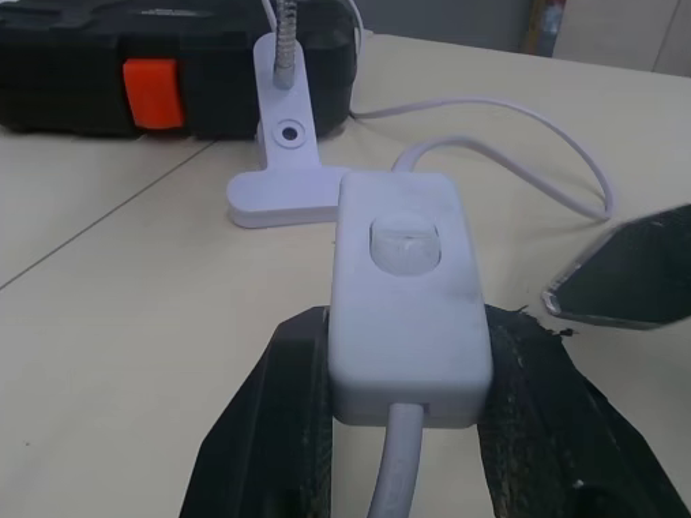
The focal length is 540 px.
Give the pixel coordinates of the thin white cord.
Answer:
(522, 111)

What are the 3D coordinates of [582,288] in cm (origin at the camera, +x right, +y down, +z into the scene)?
(5.7, 0.7, 12.7)

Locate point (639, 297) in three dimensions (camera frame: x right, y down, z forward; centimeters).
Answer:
(7.0, 0.9, 12.6)

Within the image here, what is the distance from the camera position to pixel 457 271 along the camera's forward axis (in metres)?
0.088

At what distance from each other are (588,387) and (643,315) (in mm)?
71

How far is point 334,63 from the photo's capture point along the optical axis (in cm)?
33.8

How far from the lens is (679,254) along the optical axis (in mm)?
130

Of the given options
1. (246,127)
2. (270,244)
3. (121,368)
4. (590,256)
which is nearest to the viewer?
(590,256)

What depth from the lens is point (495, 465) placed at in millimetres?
75

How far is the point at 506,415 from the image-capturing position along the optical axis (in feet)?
0.233

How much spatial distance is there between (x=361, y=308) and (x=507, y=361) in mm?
23

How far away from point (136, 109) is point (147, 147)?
0.024 m

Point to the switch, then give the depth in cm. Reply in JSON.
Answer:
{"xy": [408, 293], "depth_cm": 8.5}

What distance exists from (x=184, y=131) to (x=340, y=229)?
297 millimetres

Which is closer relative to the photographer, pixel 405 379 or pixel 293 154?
pixel 405 379

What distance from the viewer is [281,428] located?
0.064 meters

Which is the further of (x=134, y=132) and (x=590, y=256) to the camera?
(x=134, y=132)

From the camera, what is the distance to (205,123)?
0.346m

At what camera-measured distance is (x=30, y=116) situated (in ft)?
1.142
